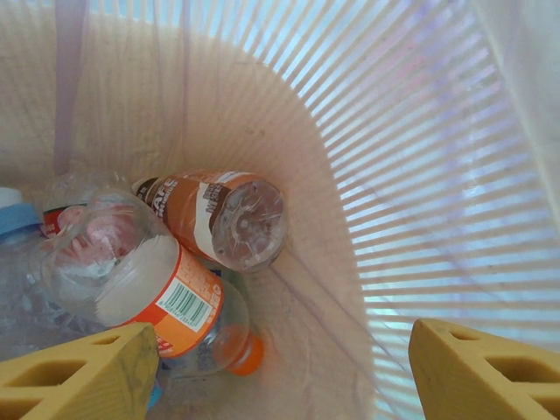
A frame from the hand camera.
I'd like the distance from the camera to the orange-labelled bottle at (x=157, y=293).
About 0.173 meters
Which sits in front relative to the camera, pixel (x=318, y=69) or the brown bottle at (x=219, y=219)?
Pixel (x=318, y=69)
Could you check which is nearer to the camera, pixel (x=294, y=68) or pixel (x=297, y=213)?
Pixel (x=294, y=68)
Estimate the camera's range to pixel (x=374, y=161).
About 0.140 meters
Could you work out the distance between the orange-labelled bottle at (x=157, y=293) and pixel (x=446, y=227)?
About 0.135 meters
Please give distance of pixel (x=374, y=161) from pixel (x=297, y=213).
About 0.072 meters
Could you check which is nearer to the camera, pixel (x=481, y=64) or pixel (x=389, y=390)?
Pixel (x=481, y=64)
